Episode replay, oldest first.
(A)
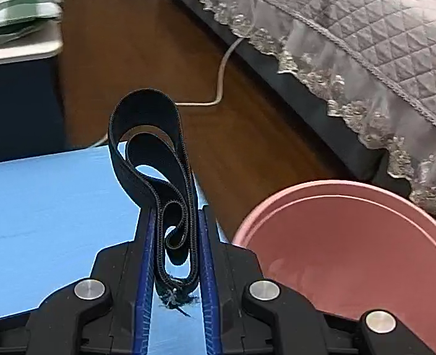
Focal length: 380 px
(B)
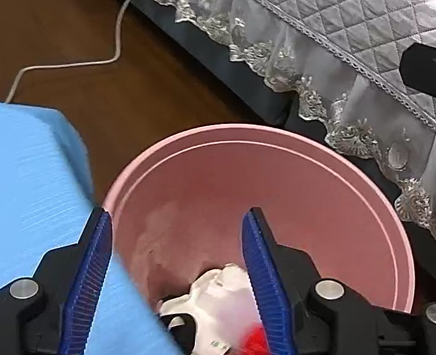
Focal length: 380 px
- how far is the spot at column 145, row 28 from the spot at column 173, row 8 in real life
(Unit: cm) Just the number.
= 20.6
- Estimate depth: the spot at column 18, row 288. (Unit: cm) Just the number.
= 7.3
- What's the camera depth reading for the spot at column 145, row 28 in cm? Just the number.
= 100.1
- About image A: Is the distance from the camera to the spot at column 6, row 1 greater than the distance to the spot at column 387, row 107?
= no
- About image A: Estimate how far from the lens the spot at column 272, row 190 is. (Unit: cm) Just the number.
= 76.6
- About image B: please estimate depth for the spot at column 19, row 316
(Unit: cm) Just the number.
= 6.6
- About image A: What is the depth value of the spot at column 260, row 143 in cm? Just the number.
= 87.0
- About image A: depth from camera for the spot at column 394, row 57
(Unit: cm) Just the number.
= 56.6
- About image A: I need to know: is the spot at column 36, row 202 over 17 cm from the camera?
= yes
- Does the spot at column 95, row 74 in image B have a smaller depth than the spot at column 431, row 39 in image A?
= no
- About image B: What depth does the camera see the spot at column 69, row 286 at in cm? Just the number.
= 7.9
